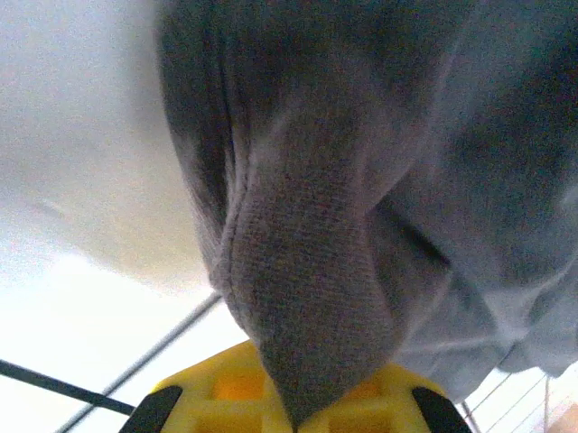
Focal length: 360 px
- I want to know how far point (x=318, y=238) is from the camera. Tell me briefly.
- Point (x=318, y=238) sits about 6.7 cm away.
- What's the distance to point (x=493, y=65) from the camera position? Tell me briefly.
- Around 11.4 cm.
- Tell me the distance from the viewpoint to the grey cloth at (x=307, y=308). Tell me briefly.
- Maybe 6.4 cm.
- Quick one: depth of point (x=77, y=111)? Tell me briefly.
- Approximately 7.1 cm.
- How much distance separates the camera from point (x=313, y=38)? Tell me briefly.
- It's 7.8 cm away.
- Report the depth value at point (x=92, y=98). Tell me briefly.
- Its depth is about 7.1 cm.
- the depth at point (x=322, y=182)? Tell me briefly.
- Point (x=322, y=182) sits about 7.0 cm away.
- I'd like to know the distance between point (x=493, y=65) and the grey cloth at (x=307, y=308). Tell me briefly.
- Around 10.3 cm, point to point.
